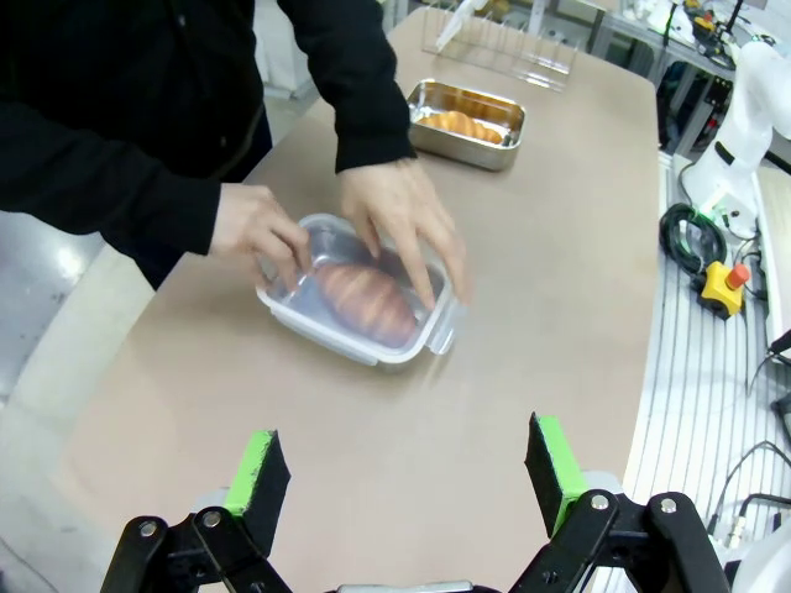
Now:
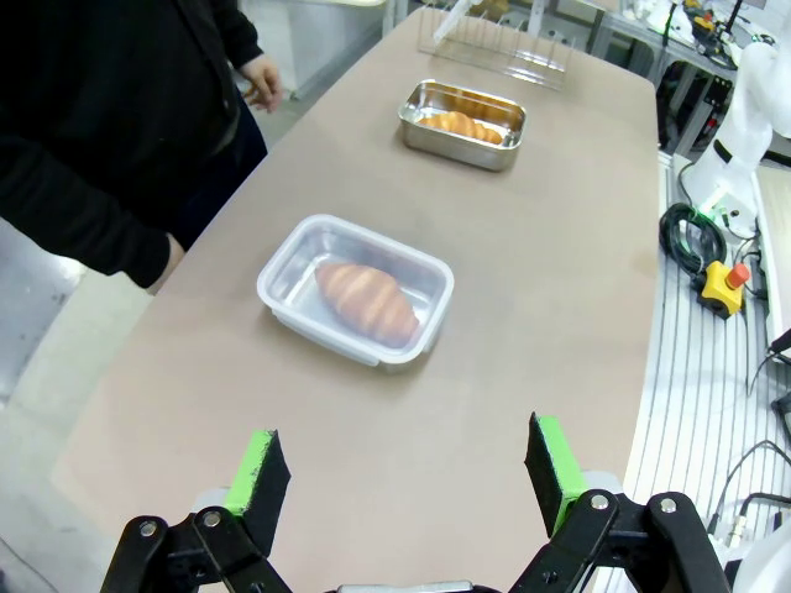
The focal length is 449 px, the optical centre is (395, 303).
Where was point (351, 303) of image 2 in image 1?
[350, 303]
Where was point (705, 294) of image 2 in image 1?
[704, 295]
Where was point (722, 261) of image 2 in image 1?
[722, 261]
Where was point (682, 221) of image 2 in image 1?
[683, 222]
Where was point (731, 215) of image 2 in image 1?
[731, 215]
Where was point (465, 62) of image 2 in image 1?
[465, 62]
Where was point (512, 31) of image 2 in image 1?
[516, 32]
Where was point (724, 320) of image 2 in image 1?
[724, 321]
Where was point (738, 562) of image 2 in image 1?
[737, 563]
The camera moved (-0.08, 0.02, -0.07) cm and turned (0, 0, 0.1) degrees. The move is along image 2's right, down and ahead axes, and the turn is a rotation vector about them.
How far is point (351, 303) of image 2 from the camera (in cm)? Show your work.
In image 1: (350, 303)
Lens distortion: small
Without the rotation = (350, 303) rotated by (0, 0, -0.1) degrees = (350, 303)
Shift in x = 350 - 351 = -1 px, too small to triangulate
Depth by eye ≈ 47.3 cm
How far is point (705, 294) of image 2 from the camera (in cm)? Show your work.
In image 1: (704, 295)
Lens distortion: too large to triangulate
Depth by eye ≈ 68.8 cm
